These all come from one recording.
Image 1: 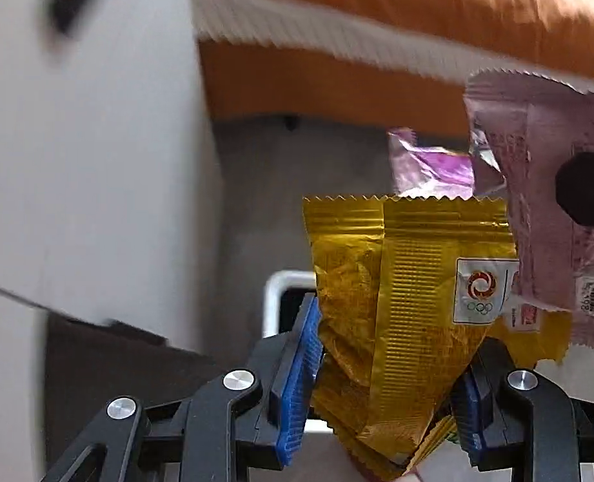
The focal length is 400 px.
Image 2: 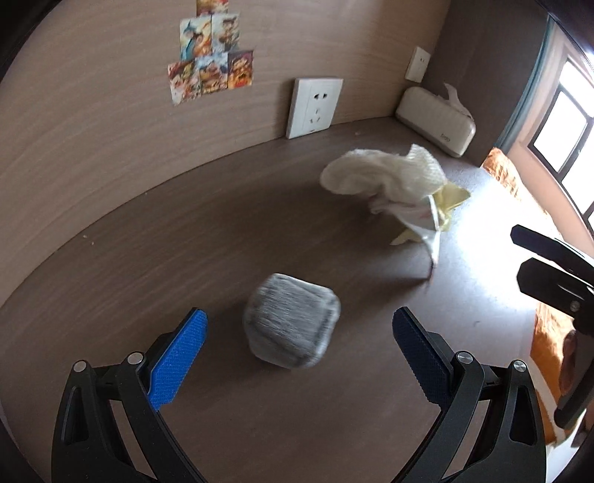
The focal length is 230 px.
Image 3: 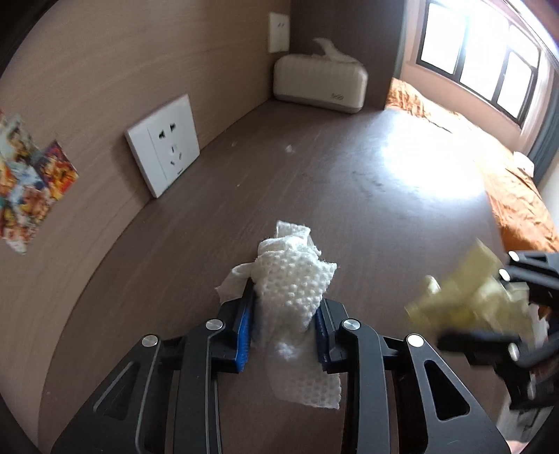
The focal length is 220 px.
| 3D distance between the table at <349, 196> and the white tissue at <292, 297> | 5.9 inches |
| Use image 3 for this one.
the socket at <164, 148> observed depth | 7.3 inches |
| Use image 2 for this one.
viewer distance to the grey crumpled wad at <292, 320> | 4.3 inches |
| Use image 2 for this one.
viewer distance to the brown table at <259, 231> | 7.3 inches |
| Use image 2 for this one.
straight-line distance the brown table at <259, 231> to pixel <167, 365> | 5.2 inches |
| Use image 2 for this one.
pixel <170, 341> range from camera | 3.1 inches |
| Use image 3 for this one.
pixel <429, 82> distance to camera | 55.2 inches |
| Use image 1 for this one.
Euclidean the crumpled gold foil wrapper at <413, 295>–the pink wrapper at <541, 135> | 2.2 inches |
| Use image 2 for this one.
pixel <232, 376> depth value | 4.7 inches |
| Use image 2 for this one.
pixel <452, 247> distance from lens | 8.4 inches |
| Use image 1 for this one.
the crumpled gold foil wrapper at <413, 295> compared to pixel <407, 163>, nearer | The crumpled gold foil wrapper at <413, 295> |
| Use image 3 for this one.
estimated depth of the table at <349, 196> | 8.1 inches |
